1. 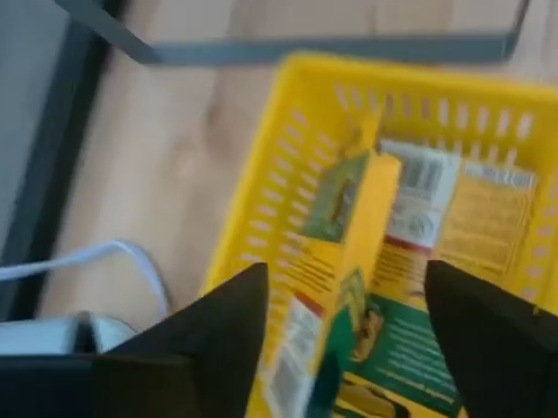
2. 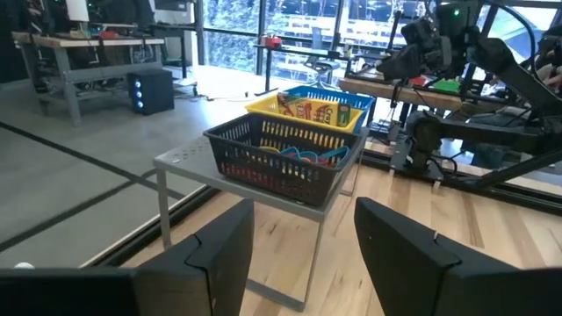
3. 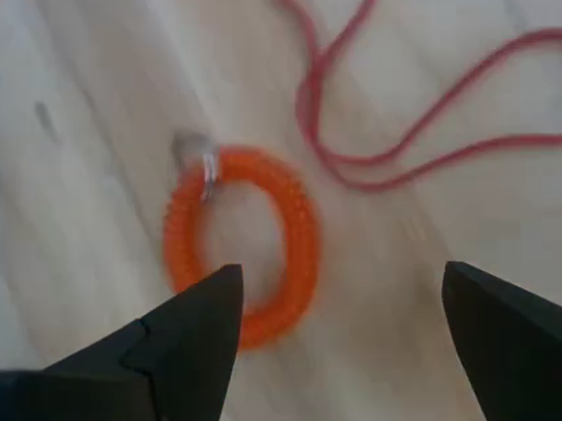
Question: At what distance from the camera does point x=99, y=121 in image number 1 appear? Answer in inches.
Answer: ~10.7 in

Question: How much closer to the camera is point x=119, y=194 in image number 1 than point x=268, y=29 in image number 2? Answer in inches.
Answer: 162.1 in

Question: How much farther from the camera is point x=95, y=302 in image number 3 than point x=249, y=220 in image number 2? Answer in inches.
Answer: 2.0 in

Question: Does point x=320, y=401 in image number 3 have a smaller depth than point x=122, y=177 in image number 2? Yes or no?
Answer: Yes

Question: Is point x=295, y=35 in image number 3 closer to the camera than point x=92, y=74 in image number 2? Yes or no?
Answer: Yes

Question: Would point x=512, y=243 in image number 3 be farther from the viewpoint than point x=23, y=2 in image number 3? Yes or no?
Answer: No

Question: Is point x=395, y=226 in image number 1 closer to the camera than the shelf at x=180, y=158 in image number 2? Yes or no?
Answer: Yes

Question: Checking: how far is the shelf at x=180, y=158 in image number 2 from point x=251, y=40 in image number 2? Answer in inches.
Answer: ~182.0 in

